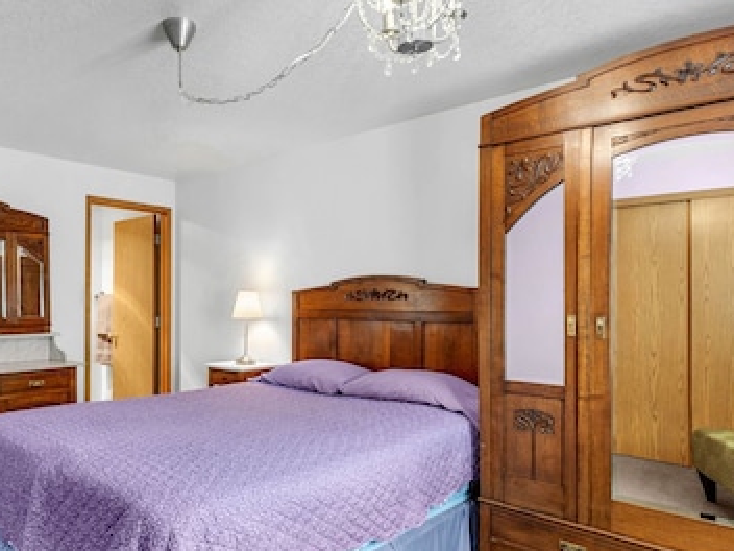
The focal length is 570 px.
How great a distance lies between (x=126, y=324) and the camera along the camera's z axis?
5528 millimetres

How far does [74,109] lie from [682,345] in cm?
330

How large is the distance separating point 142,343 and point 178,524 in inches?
170

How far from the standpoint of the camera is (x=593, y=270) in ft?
7.70

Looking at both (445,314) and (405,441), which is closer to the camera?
(405,441)

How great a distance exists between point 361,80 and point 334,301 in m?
1.54

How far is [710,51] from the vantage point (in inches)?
85.2

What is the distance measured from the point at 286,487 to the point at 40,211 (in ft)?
11.8

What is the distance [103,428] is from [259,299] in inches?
98.4

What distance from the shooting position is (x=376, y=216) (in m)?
3.98

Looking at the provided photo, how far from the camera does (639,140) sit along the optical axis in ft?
7.46

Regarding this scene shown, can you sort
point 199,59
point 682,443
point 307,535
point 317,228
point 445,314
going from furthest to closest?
point 317,228, point 445,314, point 199,59, point 682,443, point 307,535

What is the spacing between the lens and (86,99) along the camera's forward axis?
3.08 meters

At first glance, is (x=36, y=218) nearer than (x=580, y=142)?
No

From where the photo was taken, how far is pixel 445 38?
105 inches

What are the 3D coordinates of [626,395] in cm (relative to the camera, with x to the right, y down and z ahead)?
(94, 46, 228)

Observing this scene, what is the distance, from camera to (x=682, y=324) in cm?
226

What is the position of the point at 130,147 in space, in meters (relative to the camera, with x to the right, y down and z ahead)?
(-1.78, -0.95, 4.05)

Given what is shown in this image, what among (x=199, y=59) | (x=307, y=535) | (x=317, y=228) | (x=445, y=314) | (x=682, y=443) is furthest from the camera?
(x=317, y=228)

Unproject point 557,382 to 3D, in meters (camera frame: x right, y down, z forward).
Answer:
(0.74, 0.44, 2.41)

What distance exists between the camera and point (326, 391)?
3285mm

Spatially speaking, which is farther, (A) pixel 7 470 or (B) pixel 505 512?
(B) pixel 505 512

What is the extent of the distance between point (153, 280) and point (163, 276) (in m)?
0.14
